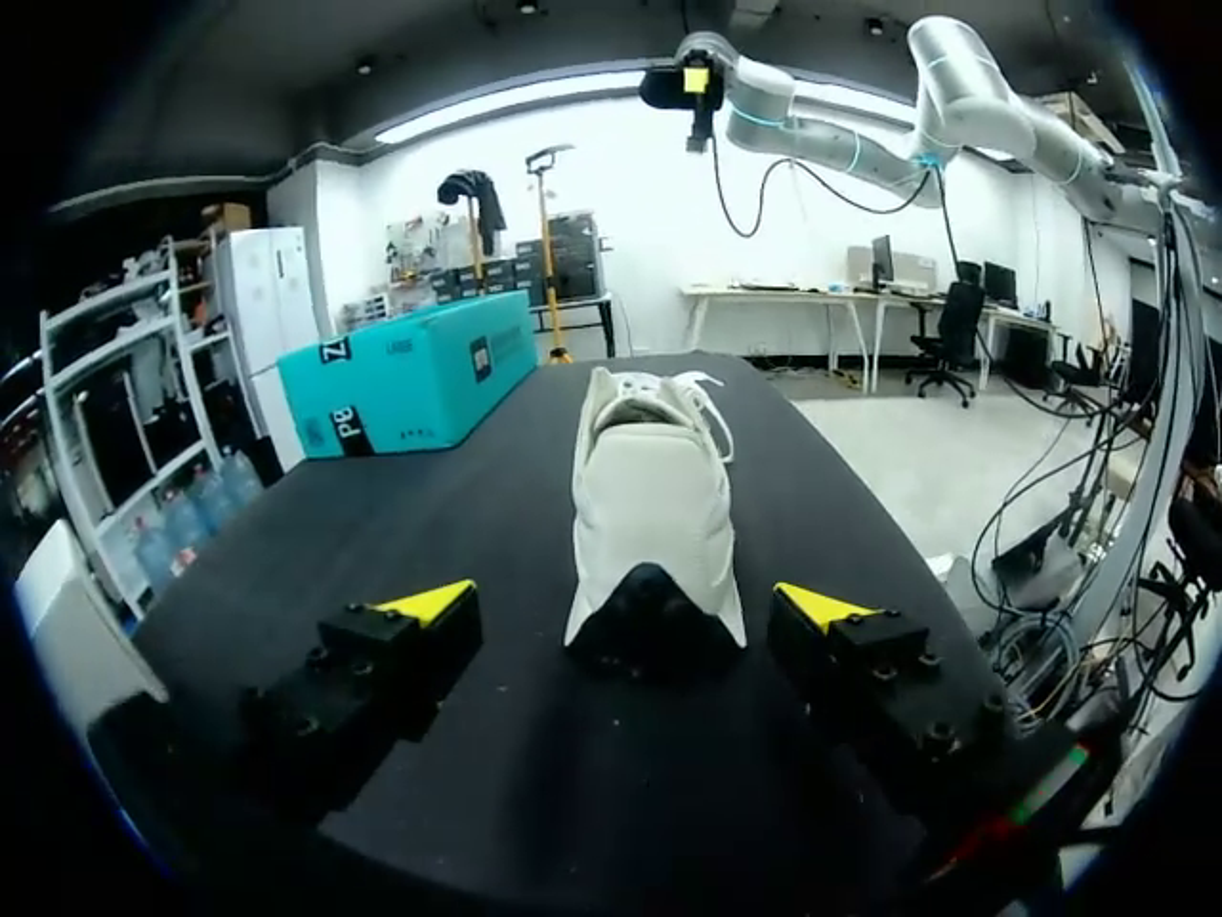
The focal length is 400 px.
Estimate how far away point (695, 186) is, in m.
2.616
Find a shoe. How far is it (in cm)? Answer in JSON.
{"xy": [652, 482], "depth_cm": 15.0}
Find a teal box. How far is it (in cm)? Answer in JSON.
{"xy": [409, 383], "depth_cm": 41.1}
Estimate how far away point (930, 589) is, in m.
0.183
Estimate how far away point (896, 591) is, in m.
0.190
